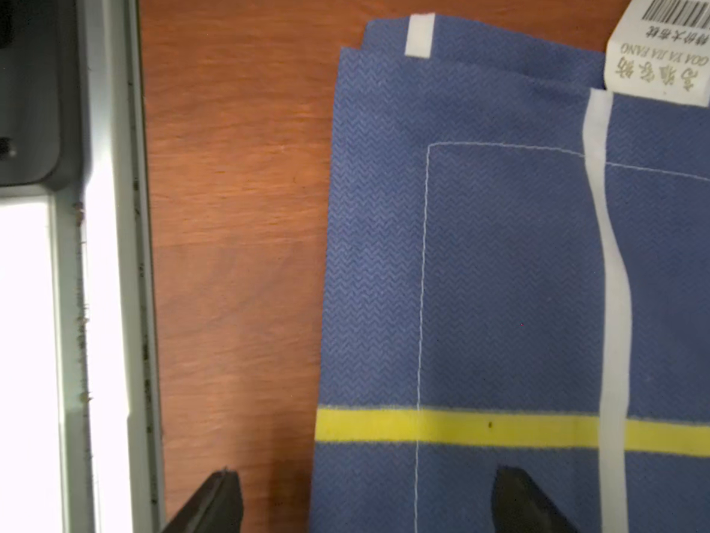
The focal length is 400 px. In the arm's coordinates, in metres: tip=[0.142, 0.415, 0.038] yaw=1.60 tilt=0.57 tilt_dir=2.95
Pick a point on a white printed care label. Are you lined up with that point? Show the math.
White printed care label: at (683, 23)
Spot straight below the gripper: (366, 461)
Error right in the image: about 0.108 m
Error up in the image: about 0.133 m
Image right, in the arm's axes = (cos(yaw), sin(yaw)) = (cos(1.60), sin(1.60)) = (-0.029, 1.000)
Image up, in the arm's axes = (-sin(yaw), cos(yaw)) = (-1.000, -0.029)
Move = error right * image right + error up * image up = 0.108 * (-0.029, 1.000) + 0.133 * (-1.000, -0.029) = (-0.136, 0.104) m
Goal = tip + move = (0.142, 0.415) + (-0.136, 0.104) = (0.006, 0.519) m
Length of the move = sqrt((-0.136)^2 + 0.104^2) = 0.171 m
Lined up (within 0.02 m)? 0.171 >= 0.02, so no
